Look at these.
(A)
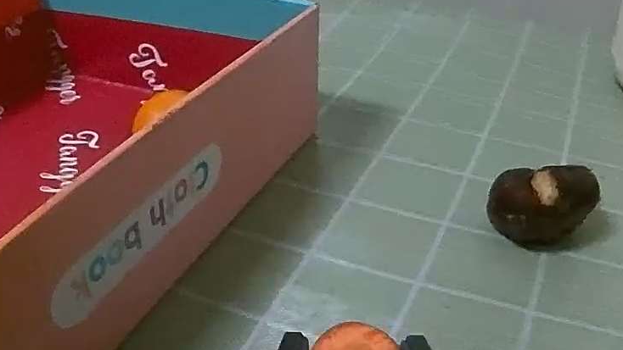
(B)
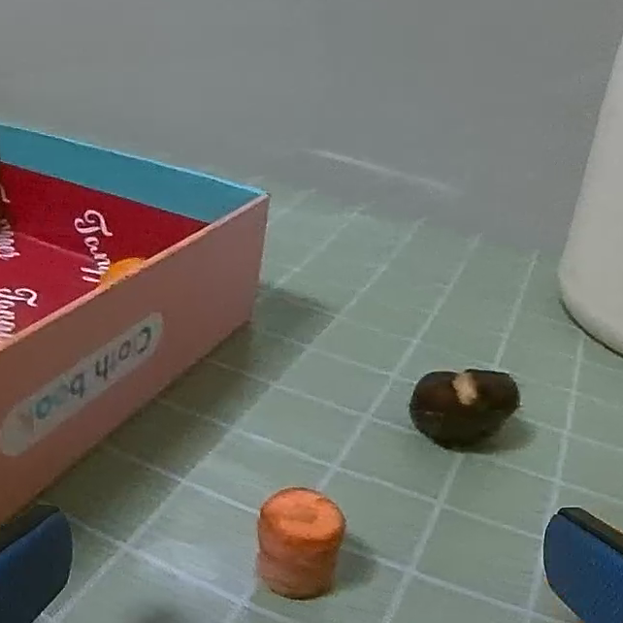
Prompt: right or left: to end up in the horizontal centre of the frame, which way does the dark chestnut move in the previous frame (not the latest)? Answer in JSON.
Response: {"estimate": "left"}

